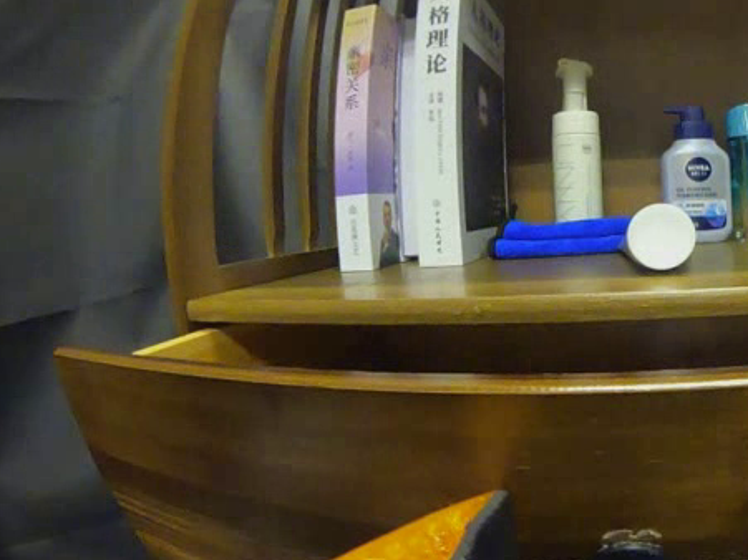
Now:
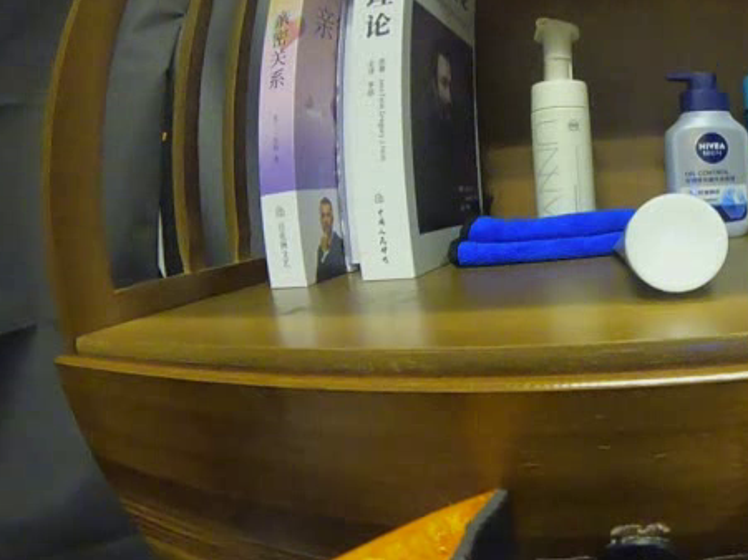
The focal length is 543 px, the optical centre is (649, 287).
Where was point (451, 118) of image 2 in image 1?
[488, 139]
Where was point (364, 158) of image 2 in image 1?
[424, 171]
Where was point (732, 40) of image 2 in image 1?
[722, 72]
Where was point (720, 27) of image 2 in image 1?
[712, 60]
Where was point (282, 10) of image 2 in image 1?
[354, 44]
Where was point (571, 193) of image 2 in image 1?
[583, 204]
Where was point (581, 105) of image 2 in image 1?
[593, 132]
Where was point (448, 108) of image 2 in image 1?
[486, 131]
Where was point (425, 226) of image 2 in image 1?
[470, 226]
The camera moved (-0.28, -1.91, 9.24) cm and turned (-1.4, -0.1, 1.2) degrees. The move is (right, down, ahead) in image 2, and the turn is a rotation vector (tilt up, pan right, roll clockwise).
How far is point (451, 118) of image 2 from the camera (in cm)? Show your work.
In image 1: (488, 139)
Lens distortion: too large to triangulate
Depth ≈ 35.7 cm
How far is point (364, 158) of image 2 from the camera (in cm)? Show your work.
In image 1: (424, 171)
Lens distortion: too large to triangulate
Depth ≈ 27.2 cm
